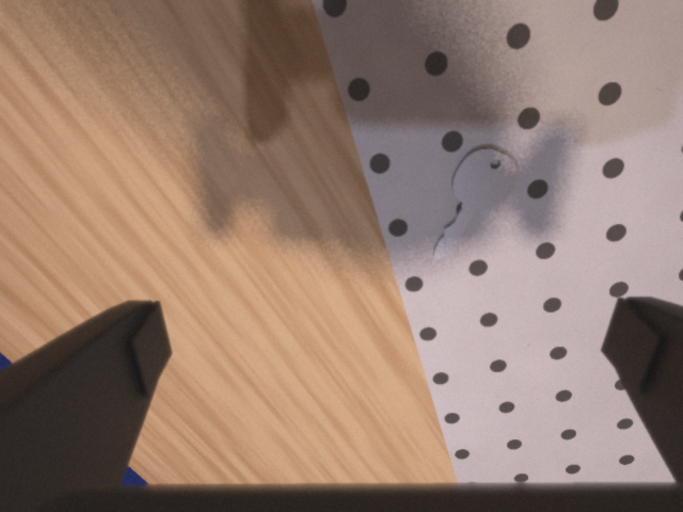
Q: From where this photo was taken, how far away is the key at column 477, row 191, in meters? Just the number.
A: 0.177
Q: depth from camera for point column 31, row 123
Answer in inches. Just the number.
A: 6.8
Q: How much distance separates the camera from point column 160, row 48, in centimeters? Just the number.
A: 16.0
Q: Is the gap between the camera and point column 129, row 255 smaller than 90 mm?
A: No.
